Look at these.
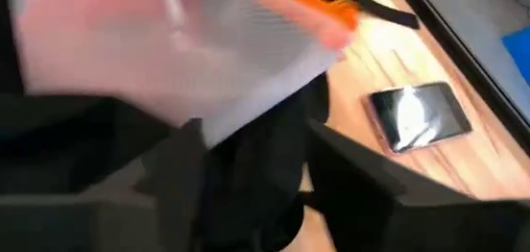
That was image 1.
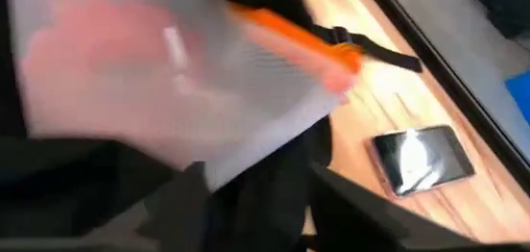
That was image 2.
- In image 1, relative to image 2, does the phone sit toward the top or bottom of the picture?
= top
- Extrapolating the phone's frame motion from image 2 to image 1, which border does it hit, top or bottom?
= top
